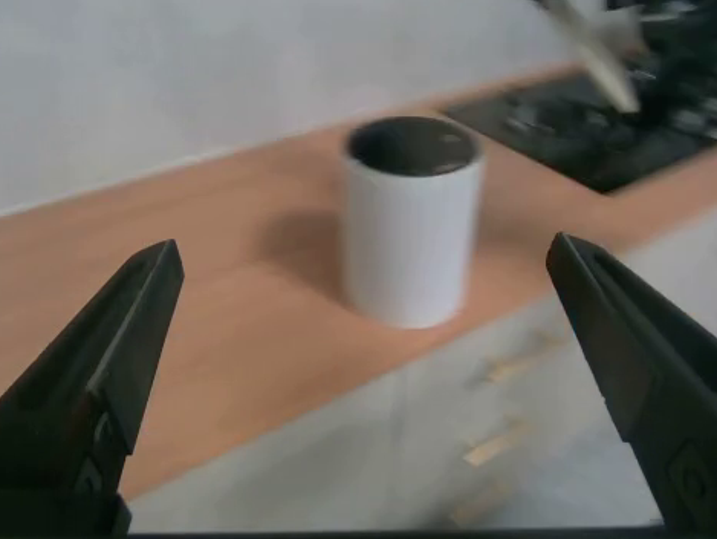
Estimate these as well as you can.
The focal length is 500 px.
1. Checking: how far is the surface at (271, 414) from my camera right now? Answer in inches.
19.5 in
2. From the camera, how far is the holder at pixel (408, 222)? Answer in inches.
19.7 in
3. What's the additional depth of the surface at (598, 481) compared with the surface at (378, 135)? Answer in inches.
24.1 in
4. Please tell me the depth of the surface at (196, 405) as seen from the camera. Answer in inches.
19.6 in
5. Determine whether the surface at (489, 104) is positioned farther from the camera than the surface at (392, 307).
Yes
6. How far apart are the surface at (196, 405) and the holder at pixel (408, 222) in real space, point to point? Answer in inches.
11.2 in
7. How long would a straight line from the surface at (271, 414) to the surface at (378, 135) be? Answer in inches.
12.4 in
